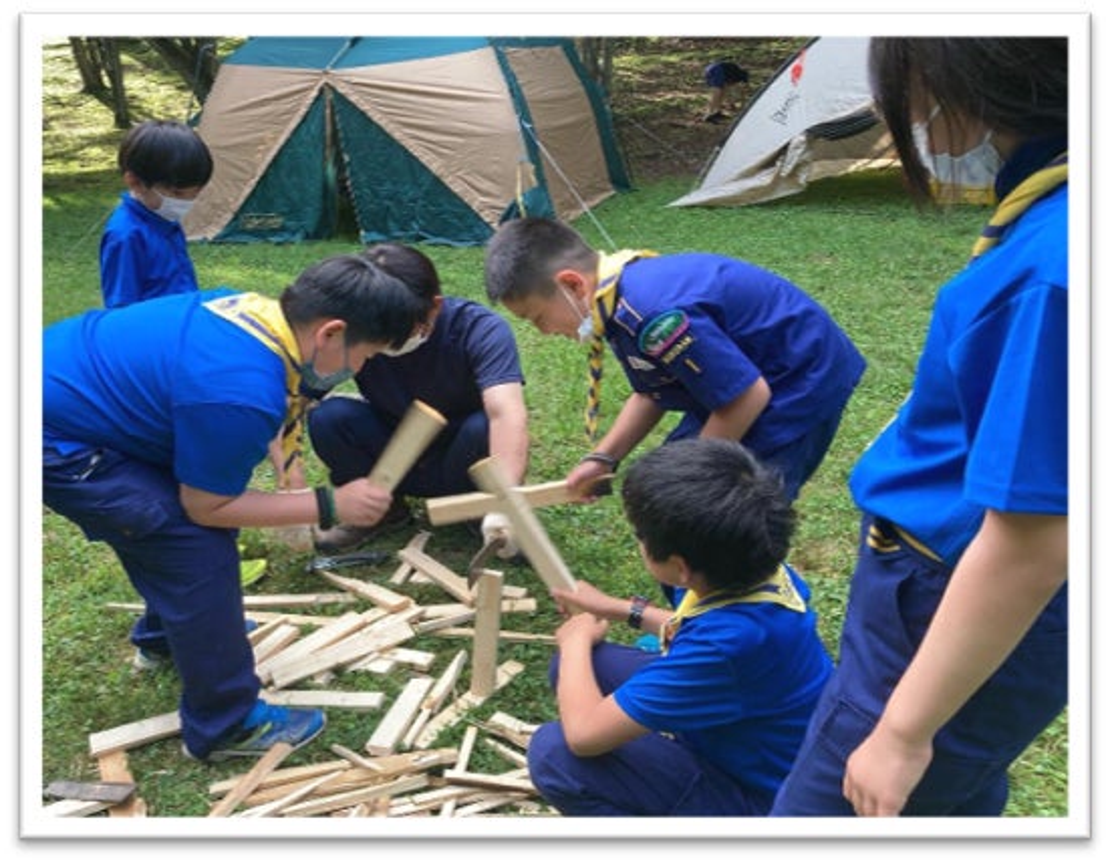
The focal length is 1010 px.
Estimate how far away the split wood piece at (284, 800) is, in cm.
303.7
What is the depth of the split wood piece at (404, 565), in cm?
443.2
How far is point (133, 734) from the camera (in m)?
3.395
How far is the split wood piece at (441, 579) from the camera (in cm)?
435.7
